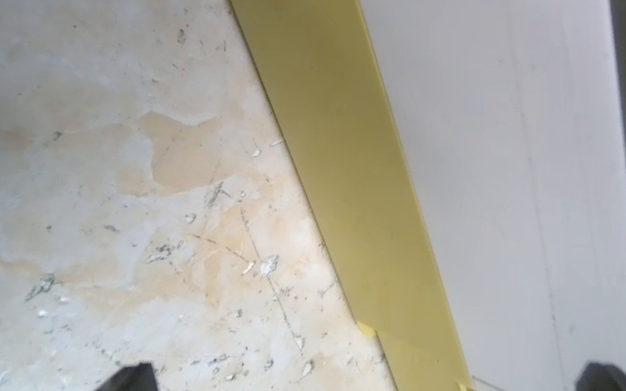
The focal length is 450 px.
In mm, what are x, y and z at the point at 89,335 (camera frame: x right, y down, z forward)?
(-76, 44, 178)

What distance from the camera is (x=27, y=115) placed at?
0.156 metres

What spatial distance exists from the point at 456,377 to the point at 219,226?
12.1 cm

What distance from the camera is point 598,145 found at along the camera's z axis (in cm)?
10.0

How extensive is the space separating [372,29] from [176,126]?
88 millimetres

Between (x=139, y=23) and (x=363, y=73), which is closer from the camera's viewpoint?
(x=363, y=73)

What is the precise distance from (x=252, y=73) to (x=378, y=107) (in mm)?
72

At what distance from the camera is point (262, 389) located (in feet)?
0.739

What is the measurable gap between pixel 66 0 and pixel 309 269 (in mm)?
146

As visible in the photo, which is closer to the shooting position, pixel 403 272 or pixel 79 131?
pixel 79 131

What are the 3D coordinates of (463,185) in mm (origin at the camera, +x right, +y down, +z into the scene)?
(49, -3, 141)

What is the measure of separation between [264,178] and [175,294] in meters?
0.056

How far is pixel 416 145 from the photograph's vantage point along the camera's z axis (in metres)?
0.148

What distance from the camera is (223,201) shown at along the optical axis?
0.200 meters

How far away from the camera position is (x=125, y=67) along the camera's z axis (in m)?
0.170

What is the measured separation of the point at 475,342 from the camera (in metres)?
0.180

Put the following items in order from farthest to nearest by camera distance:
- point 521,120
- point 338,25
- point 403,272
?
1. point 403,272
2. point 338,25
3. point 521,120

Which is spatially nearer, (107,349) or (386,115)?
(386,115)

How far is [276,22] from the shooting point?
16.9cm

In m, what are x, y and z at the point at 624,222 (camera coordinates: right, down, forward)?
(0.079, 0.007, 0.105)

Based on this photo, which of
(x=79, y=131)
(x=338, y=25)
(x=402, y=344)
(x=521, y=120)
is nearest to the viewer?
(x=521, y=120)

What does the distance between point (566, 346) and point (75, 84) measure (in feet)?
0.598

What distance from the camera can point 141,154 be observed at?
0.178 m
